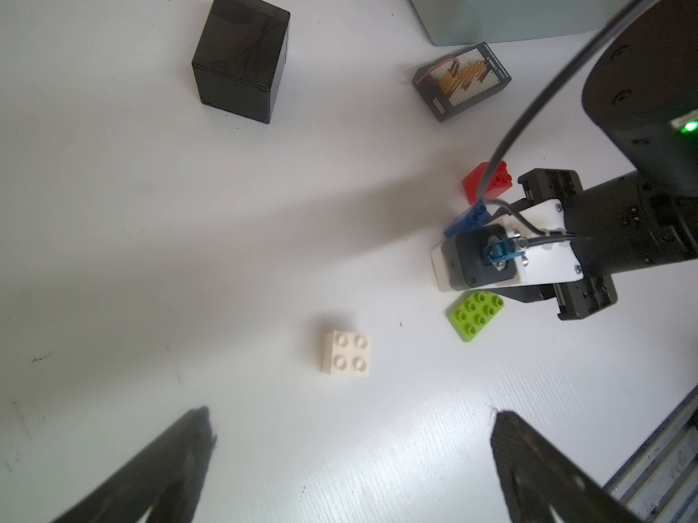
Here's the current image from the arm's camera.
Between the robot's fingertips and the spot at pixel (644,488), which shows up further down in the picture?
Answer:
the spot at pixel (644,488)
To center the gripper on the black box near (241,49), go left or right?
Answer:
left
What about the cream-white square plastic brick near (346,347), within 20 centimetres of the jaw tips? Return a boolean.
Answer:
true
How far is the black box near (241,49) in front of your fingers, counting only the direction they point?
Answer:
roughly 25.8 centimetres
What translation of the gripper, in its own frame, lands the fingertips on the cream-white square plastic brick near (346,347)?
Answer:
0.5 centimetres to the left, then 7.3 centimetres down, then 11.3 centimetres forward
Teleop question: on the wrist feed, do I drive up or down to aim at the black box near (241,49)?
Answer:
up
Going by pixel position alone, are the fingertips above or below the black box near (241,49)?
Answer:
below
